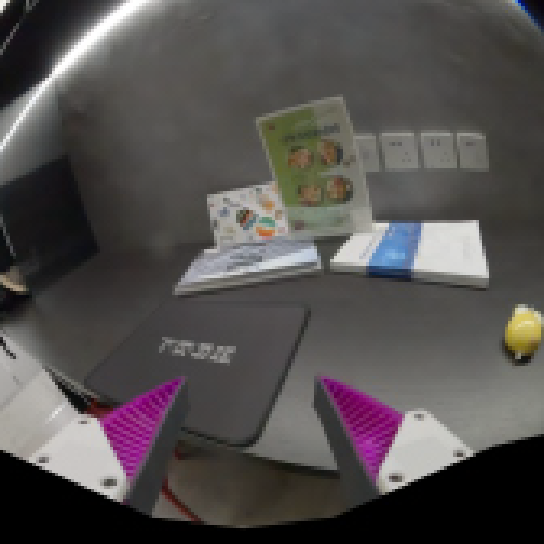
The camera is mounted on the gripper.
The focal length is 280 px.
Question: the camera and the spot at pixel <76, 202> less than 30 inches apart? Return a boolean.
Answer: false

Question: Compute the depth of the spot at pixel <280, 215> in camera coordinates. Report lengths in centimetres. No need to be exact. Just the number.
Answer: 73

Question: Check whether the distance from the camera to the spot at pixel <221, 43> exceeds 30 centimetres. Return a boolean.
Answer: true

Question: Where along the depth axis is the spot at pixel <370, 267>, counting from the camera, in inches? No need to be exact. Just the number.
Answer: 19

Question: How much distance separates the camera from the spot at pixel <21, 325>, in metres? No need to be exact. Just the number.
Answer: 0.56

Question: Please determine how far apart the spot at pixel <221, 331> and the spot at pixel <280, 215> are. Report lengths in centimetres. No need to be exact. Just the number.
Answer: 41

